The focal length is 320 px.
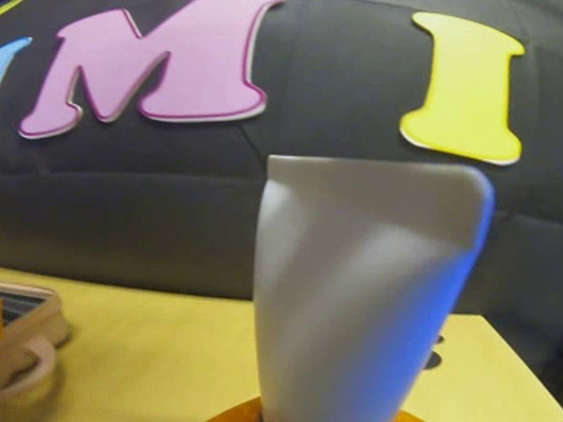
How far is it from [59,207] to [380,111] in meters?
0.500

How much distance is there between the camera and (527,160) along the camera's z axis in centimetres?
35.6

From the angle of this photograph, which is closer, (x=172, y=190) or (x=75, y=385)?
(x=75, y=385)

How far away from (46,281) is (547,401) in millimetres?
782

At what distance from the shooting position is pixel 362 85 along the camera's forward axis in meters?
0.360

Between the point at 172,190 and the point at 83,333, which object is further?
the point at 172,190

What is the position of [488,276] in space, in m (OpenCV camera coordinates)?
(0.314, 0.094, 0.405)

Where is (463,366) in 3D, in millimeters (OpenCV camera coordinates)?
(204, 184, 273)

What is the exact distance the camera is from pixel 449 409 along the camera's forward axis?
0.658 ft

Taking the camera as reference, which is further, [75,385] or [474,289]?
[474,289]

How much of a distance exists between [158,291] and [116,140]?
0.269 metres

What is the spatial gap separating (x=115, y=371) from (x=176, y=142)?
31.2 cm

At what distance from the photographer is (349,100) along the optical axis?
368 mm

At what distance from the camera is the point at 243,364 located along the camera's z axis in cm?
28.0

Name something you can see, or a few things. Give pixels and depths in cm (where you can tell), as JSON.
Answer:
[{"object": "wooden table", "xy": [141, 371], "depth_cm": 24.8}, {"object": "white tube", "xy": [355, 308]}]

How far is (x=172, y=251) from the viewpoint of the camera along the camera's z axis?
0.441 m

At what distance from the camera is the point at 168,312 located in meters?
0.383

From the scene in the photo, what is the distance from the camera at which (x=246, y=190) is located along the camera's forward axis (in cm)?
40.9
